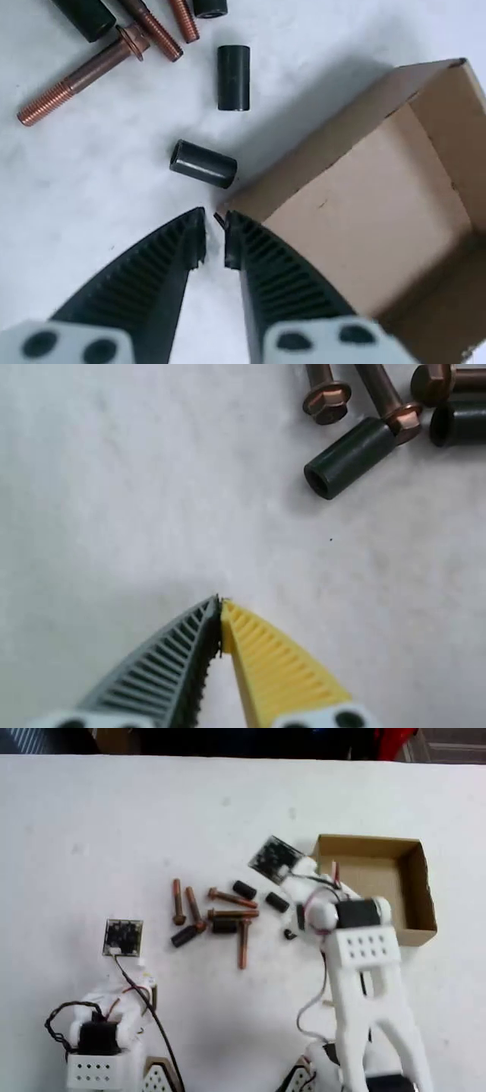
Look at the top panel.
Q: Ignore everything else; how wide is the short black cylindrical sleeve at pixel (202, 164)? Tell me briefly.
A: Maybe 17 mm.
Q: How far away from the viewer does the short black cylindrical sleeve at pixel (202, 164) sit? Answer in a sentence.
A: The short black cylindrical sleeve at pixel (202, 164) sits about 201 mm away.
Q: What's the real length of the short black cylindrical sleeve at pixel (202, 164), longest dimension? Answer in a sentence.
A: I'd put the short black cylindrical sleeve at pixel (202, 164) at 36 mm.
